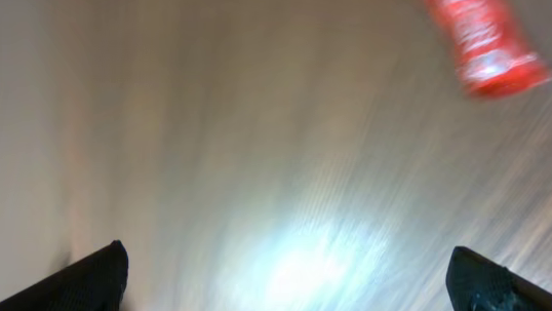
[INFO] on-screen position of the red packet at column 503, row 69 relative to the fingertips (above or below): above
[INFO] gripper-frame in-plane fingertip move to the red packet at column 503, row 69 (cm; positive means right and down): [12.4, -2.9]
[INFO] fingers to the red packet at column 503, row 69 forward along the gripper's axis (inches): 4.7
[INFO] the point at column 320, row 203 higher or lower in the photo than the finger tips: higher
